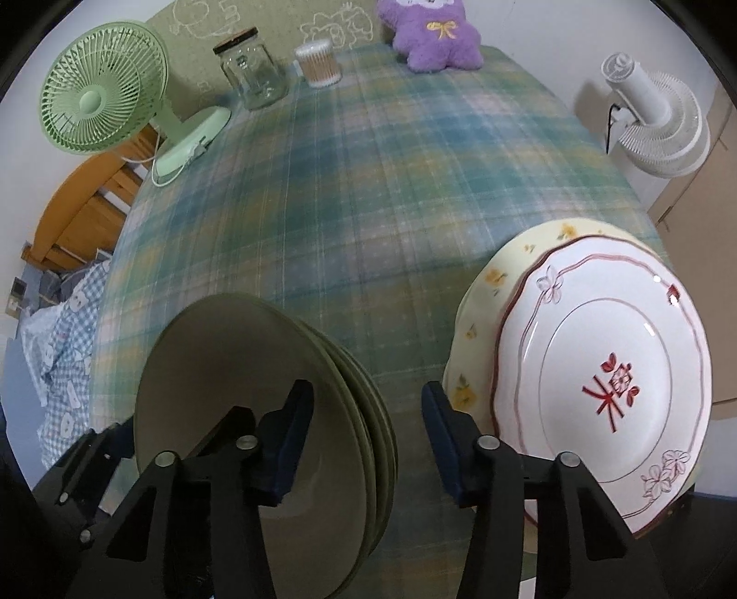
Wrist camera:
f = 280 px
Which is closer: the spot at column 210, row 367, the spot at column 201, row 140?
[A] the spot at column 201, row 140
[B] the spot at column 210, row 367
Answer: [B] the spot at column 210, row 367
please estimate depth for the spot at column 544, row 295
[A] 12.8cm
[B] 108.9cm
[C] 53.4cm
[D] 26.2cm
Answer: [A] 12.8cm
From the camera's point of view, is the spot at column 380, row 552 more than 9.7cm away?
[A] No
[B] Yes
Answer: [B] Yes
